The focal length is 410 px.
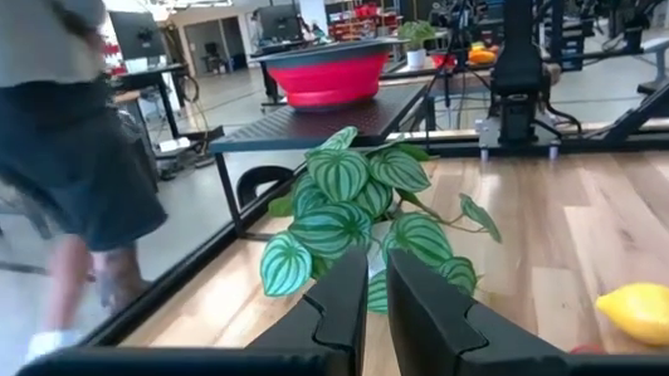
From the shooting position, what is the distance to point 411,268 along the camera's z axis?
0.090m

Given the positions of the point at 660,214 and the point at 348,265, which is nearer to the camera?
the point at 348,265

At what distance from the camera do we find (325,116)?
1.829 feet

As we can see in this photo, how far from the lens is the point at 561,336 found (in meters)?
0.310

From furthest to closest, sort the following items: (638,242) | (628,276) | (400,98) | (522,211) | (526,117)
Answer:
(526,117), (400,98), (522,211), (638,242), (628,276)

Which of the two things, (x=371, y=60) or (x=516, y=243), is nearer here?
(x=516, y=243)

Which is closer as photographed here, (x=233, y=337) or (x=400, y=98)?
(x=233, y=337)

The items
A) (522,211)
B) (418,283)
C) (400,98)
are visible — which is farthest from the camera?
(400,98)

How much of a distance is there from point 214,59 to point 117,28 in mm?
1057

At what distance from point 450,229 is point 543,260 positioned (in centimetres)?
11.6

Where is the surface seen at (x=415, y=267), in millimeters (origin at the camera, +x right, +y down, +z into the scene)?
(18, 18, 91)

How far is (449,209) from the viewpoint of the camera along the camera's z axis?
550 mm

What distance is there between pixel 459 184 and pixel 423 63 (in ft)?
6.051

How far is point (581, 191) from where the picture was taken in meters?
0.540

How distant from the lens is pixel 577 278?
372mm

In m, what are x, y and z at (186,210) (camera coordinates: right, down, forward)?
(-1.204, 0.186, 3.332)

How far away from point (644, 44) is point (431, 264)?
1990 mm

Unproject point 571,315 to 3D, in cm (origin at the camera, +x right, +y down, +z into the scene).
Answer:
(19.7, 10.6, 33.0)

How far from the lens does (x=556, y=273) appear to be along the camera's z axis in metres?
0.385

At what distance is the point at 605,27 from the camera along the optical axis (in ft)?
6.125

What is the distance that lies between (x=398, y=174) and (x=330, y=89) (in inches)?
9.41

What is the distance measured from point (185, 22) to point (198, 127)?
117.4cm

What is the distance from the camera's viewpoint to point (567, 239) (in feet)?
1.434
